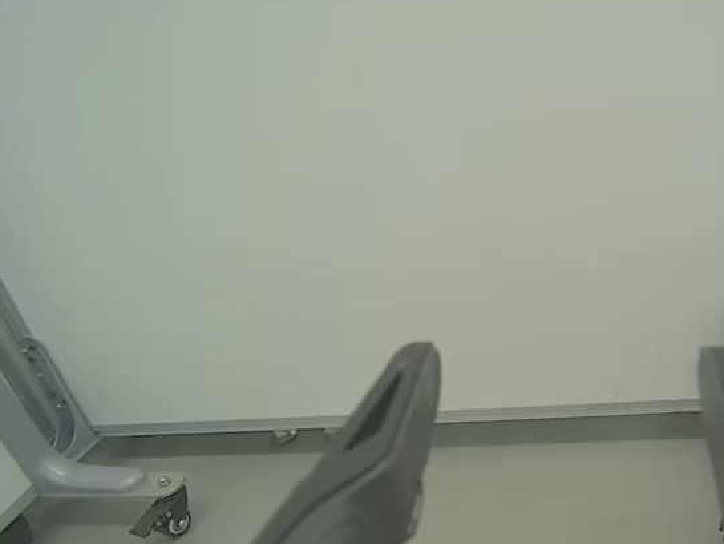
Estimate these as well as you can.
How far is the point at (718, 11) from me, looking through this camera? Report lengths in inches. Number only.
22.5
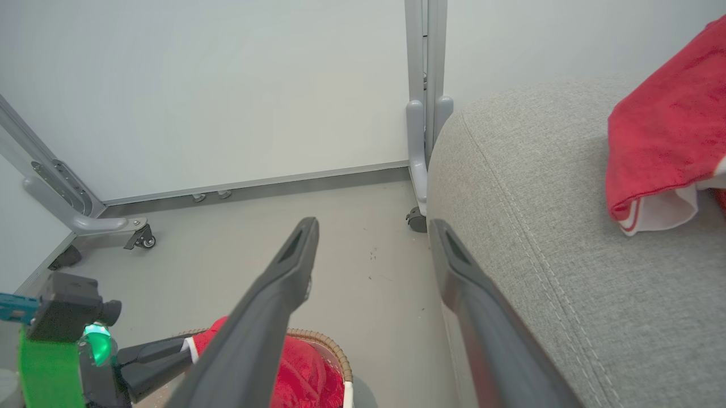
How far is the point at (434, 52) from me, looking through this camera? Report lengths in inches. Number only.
22.8
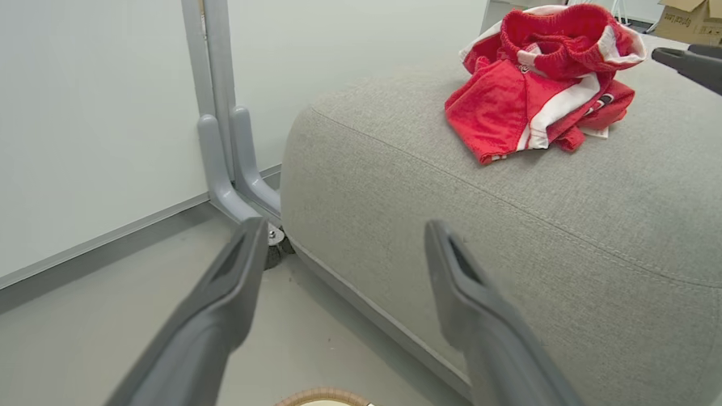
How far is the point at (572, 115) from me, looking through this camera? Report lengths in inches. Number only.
16.4
